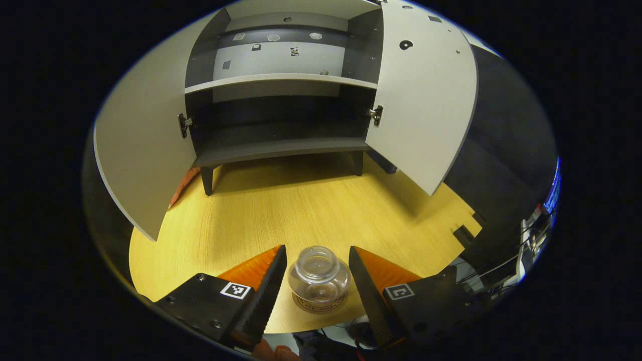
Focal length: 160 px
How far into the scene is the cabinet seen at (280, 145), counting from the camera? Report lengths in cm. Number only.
36.2
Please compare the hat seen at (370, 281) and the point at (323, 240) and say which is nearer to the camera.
not in this picture
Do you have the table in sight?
yes
